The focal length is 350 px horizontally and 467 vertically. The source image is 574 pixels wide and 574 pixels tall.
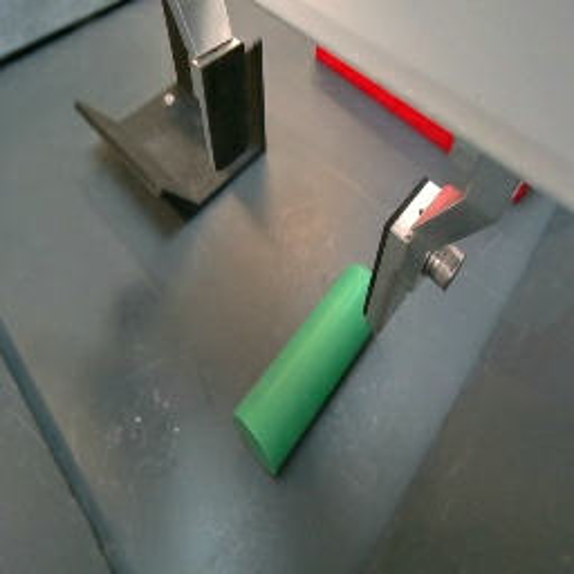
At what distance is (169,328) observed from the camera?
23.3 centimetres

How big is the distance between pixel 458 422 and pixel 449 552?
2.26 inches

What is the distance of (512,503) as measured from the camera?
0.467 ft

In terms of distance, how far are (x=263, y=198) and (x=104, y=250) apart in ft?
0.413

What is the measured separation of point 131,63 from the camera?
0.380 meters

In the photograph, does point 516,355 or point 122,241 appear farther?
point 122,241

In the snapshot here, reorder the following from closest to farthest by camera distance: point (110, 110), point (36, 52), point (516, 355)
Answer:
point (516, 355) → point (110, 110) → point (36, 52)

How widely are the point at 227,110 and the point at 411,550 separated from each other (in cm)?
17.0

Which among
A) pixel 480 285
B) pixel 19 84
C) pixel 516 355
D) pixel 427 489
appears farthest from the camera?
pixel 19 84

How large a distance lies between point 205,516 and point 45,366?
129mm

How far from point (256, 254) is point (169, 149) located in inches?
4.57

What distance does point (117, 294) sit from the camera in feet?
0.806

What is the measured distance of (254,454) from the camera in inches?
7.57

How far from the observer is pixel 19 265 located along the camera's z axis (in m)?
0.259

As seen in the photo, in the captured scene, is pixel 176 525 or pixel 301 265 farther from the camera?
pixel 301 265

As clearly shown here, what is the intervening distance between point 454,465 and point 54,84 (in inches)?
17.27

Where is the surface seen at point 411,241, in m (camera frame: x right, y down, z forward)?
(0.039, -0.010, 0.104)

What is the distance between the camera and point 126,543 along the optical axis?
17.8cm

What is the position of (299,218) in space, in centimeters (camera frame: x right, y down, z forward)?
(1.5, -4.0, 27.5)

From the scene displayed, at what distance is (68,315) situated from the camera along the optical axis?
0.784 feet

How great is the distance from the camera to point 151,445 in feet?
0.654

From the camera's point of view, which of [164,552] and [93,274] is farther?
[93,274]

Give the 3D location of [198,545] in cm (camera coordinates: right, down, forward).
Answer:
(-4.2, 9.9, 17.6)
